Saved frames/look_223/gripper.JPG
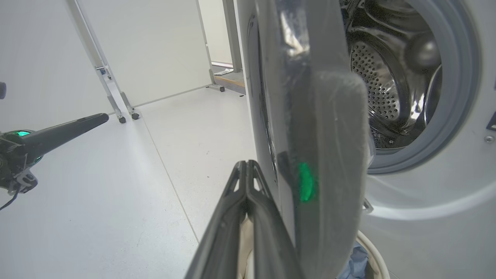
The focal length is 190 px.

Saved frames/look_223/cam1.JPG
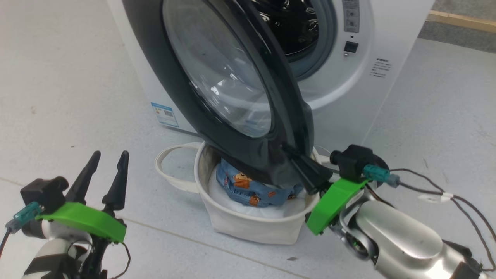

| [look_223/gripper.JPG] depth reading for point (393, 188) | 32.0 cm. |
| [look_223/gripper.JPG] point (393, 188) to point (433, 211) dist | 6.1 cm. |
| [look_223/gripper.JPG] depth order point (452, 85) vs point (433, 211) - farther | Point (433, 211). |
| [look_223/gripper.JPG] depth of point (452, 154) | 23.4 cm. |
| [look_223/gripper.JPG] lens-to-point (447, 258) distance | 26.2 cm. |
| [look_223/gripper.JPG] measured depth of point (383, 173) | 32.7 cm. |
